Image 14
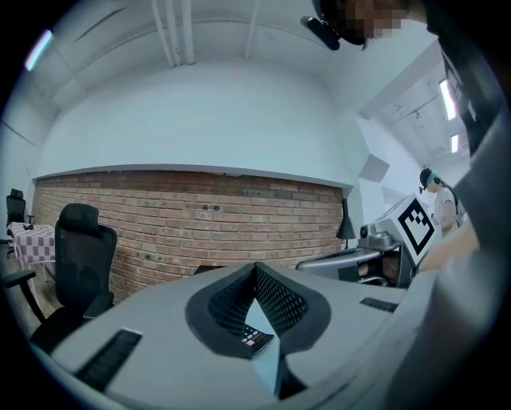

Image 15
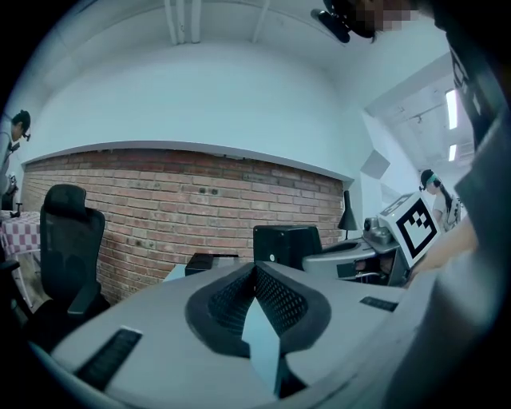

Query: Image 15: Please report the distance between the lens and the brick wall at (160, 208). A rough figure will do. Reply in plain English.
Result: Around 57 centimeters.
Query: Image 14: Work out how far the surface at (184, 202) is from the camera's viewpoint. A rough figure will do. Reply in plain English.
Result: Maybe 68 centimeters.
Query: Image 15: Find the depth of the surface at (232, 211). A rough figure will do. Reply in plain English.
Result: Looks like 68 centimeters.
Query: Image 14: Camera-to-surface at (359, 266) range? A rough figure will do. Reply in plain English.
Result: 10 centimeters, roughly.
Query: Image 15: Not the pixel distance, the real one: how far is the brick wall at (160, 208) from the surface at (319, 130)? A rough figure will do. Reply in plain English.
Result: It comes to 116 centimeters.
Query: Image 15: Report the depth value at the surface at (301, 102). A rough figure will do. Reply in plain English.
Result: Close to 74 centimeters.
